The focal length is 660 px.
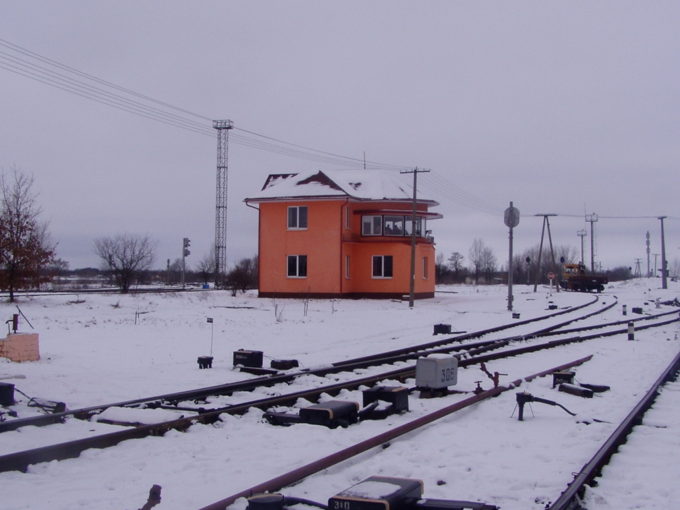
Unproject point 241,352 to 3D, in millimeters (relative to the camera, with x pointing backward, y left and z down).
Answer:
(-13345, 1973, 1963)

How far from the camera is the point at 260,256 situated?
41.5 meters

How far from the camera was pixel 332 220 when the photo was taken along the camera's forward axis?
3999cm

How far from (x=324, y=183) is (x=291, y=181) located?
8.60 ft

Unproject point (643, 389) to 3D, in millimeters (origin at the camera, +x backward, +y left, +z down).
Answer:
(-10892, -5061, 2241)

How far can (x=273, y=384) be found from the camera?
441 inches

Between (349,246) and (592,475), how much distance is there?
35.1 metres

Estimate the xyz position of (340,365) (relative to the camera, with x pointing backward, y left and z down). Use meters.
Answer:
(-13.08, -0.01, 2.20)

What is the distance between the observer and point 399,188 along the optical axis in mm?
44124

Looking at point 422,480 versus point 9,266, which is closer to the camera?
point 422,480

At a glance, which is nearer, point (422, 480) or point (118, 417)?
point (422, 480)

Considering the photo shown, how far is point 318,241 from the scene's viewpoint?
40273 mm

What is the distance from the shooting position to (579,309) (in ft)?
117

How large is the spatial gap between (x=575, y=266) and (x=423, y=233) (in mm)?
31291

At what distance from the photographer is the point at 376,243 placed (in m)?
41.3

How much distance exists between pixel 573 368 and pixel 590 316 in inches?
660

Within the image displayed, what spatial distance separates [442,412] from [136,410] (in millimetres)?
4031

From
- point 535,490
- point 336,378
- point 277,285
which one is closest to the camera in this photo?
point 535,490

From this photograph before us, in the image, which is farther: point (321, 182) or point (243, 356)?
point (321, 182)

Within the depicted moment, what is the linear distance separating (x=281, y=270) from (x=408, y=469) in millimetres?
35002

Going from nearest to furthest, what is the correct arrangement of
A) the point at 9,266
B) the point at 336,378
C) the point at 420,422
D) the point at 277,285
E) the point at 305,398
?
the point at 420,422 < the point at 305,398 < the point at 336,378 < the point at 9,266 < the point at 277,285

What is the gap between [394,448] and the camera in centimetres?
705

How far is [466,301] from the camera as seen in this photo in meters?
41.0
